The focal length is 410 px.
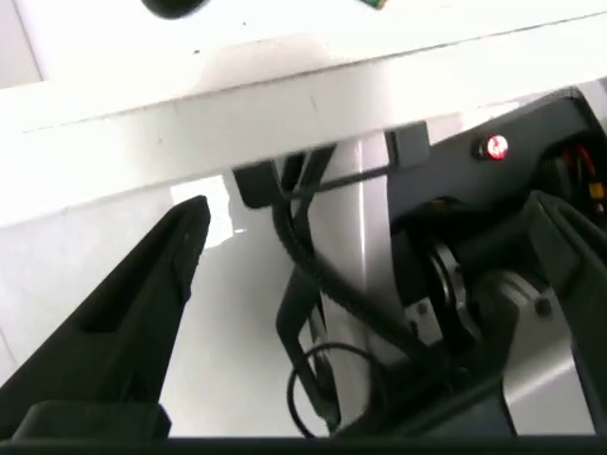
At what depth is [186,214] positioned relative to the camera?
116 millimetres

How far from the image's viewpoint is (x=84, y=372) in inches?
2.95

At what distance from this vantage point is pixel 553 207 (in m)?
0.11

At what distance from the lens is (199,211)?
0.392 feet

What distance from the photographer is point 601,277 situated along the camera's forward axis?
0.272 feet

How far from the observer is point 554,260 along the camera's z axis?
0.10m

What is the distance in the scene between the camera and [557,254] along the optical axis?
3.97 inches
